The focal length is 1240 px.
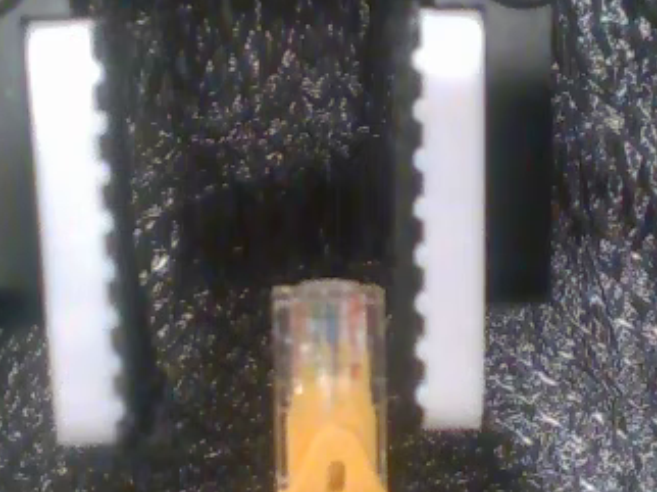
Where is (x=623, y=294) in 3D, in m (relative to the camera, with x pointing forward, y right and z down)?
(0.366, 0.087, 0.014)

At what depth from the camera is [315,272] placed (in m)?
0.373

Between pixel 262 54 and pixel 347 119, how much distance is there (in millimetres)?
33

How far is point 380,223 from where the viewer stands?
0.374 m

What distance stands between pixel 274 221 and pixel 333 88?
0.145 ft

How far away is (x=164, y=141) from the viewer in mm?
383

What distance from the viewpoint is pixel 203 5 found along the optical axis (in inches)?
15.30

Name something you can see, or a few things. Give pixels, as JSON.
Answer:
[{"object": "clear plug", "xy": [327, 337]}]

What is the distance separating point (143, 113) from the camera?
385 millimetres

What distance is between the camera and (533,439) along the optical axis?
361 mm

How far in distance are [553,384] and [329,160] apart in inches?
3.75

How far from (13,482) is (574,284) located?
17.8cm

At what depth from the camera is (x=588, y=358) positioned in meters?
0.364

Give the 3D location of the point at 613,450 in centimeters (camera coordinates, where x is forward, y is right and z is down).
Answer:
(35.9, 8.3, 6.0)

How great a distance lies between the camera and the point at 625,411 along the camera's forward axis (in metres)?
0.361
